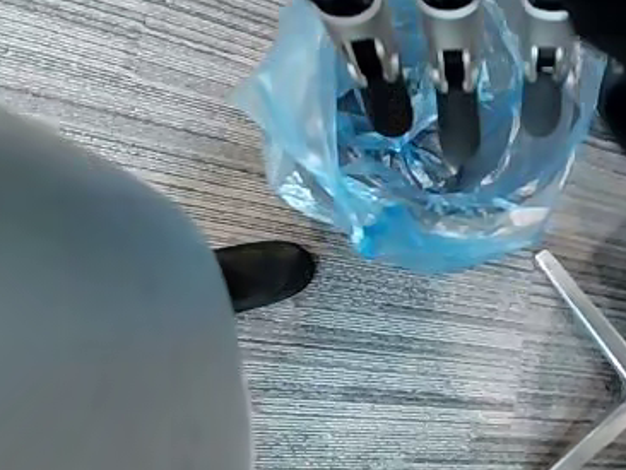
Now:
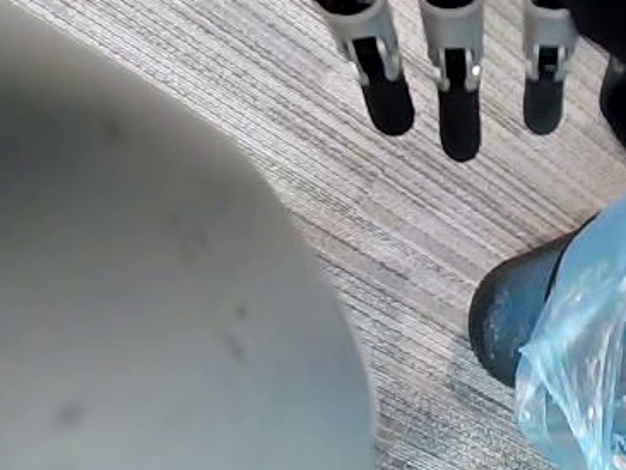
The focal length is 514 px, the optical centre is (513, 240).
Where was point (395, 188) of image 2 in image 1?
[170, 47]
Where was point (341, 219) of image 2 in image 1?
[116, 98]
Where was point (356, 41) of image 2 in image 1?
on the gripper
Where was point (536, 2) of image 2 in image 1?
on the gripper
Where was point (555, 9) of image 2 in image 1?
on the gripper
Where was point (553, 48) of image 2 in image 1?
on the gripper
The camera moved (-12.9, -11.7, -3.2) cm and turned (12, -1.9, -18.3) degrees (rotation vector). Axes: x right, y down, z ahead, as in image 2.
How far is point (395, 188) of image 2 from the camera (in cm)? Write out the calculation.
In image 1: (170, 47)
Lens distortion: small
Corrected for the turn = (170, 47) rotated by (-12, 1.9, 18.3) degrees = (271, 78)
Disparity in x = 271 - 395 = -124 px
Pixels from centre = 271 - 513 = -242 px
Depth = (focal length * move right - pixels from centre * move ahead) / disparity = (514 * (-12.9) - (-242) * (-3.2)) / (-124) = (-6630.6 - 774.4) / (-124) = -7405 / (-124) = 59.7 cm
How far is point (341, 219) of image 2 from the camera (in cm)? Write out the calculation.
In image 1: (116, 98)
Lens distortion: small
Corrected for the turn = (116, 98) rotated by (-12, 1.9, 18.3) degrees = (206, 105)
Disparity in x = 206 - 341 = -135 px
Pixels from centre = 206 - 513 = -307 px
Depth = (focal length * move right - pixels from centre * move ahead) / disparity = (514 * (-12.9) - (-307) * (-3.2)) / (-135) = (-6630.6 - 982.4) / (-135) = -7613 / (-135) = 56.4 cm
